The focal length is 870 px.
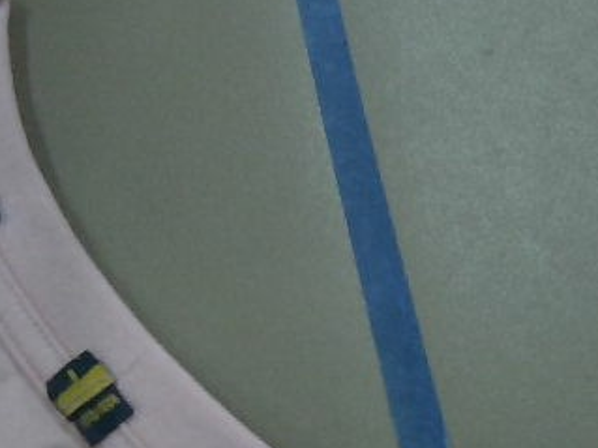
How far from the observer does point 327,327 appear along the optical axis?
0.593ft

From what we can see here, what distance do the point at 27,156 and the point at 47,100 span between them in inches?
0.62

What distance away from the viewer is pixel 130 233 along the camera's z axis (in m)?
0.193

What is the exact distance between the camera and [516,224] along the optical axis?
0.619 feet

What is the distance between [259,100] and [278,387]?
69 millimetres

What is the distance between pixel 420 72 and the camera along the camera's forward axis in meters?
0.207

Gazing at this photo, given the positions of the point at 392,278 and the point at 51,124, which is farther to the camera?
the point at 51,124

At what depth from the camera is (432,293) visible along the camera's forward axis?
183 mm

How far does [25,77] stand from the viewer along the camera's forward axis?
0.212m

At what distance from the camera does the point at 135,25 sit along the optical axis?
0.713ft

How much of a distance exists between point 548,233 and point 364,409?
0.184 ft

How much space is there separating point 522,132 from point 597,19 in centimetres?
3.7

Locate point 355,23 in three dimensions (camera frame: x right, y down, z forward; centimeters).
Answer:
(1.4, -4.9, 21.4)

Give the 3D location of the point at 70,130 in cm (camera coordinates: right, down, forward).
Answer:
(-5.3, -2.2, 20.5)

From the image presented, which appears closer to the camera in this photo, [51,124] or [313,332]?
[313,332]

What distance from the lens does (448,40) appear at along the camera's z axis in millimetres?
211

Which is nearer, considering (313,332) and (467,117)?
(313,332)

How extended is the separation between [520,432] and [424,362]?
2.3cm

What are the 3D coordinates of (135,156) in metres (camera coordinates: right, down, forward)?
(-0.037, -0.015, 0.202)

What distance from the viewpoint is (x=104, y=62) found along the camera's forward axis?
0.699ft
